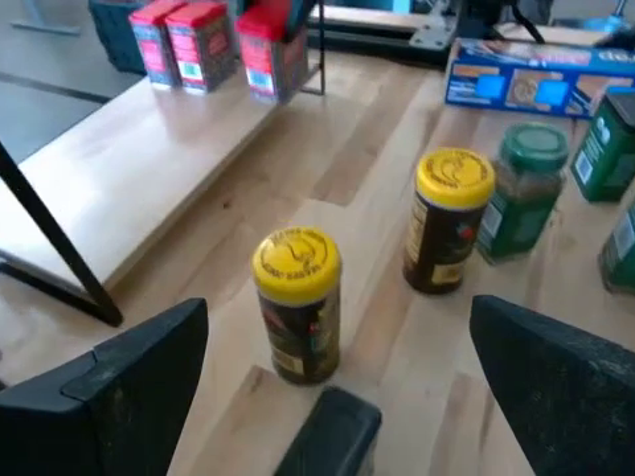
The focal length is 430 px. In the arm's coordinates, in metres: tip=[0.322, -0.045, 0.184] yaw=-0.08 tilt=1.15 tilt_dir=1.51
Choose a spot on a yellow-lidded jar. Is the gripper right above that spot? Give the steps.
Yellow-lidded jar: pixel (295, 304)
Going straight down, the gripper lands at: (331, 468)
Gap right in the image ≈ -0.015 m
Gap up in the image ≈ 0.076 m
Image right, in the arm's axes = (cos(yaw), sin(yaw)) = (cos(-0.08), sin(-0.08)) = (0.997, -0.080)
Image up, in the arm's axes = (-sin(yaw), cos(yaw)) = (0.080, 0.997)
Move = gap right * image right + gap up * image up = -0.015 * (0.997, -0.080) + 0.076 * (0.080, 0.997) = (-0.009, 0.077) m
Goal = tip + move = (0.322, -0.045) + (-0.009, 0.077) = (0.313, 0.032) m
Length of the move = sqrt((-0.009)^2 + 0.077^2) = 0.078 m
Lined up (within 0.02 m)? 0.078 >= 0.02, so no
